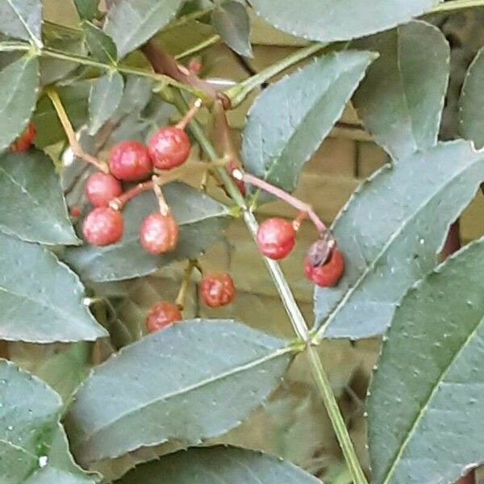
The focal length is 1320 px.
The span of the green leaf at pixel (175, 387) along its longest direction is 1.0 inches.
The real width of the cluster of red berries at pixel (135, 171) is roughly 0.6 inches.
Width-wise, the green leaf at pixel (175, 387) comes in at 0.5 inches.
